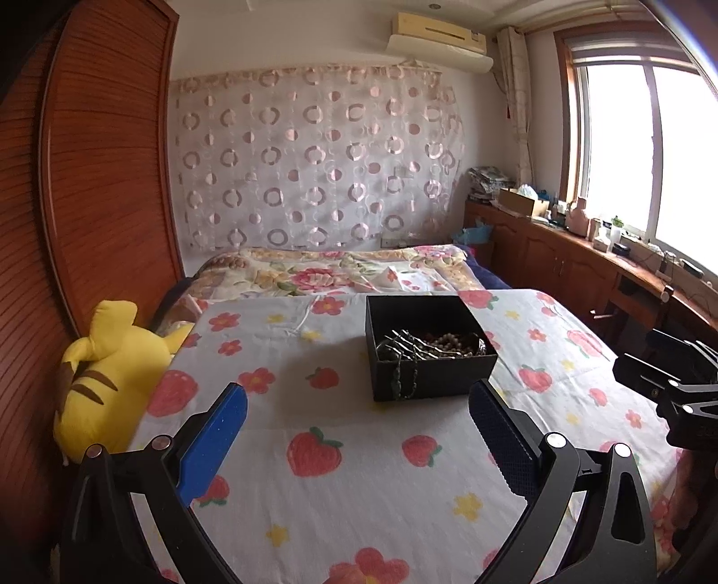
pixel of the black open-topped box: x=431, y=355
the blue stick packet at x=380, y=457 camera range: Blue stick packet not found
viewer distance to the floral quilt at x=337, y=273: 1.25 m
cluttered wooden cabinet pixel: x=584, y=269
